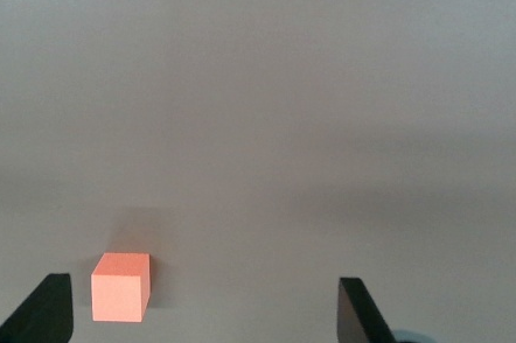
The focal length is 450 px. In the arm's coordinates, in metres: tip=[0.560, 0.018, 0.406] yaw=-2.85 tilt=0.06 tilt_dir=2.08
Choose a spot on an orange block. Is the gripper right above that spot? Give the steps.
Orange block: at (120, 279)
Going straight down, the gripper lands at: (222, 111)
Gap right in the image ≈ -0.125 m
Gap up in the image ≈ -0.196 m
Image right, in the arm's axes = (cos(yaw), sin(yaw)) = (cos(-2.85), sin(-2.85)) = (-0.958, -0.287)
Image up, in the arm's axes = (-sin(yaw), cos(yaw)) = (0.287, -0.958)
Move = gap right * image right + gap up * image up = -0.125 * (-0.958, -0.287) + (-0.196) * (0.287, -0.958) = (0.063, 0.224) m
New position = tip + move = (0.560, 0.018) + (0.063, 0.224) = (0.623, 0.242) m
Distance to move = sqrt(0.063^2 + 0.224^2) = 0.233 m
Lined up (within 0.02 m)? 0.233 >= 0.02, so no
